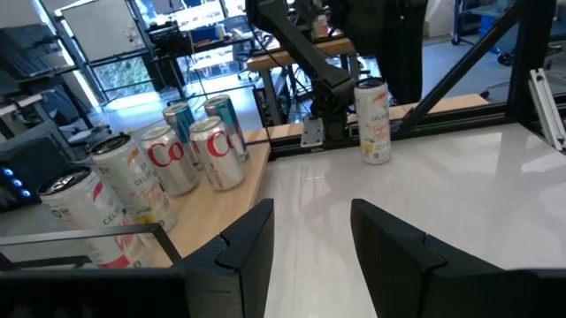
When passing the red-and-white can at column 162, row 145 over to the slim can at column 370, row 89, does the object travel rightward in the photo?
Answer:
yes
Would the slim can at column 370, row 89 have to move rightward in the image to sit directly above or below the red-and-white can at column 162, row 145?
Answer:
no
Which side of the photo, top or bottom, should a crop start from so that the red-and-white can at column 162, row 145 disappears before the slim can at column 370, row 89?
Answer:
bottom
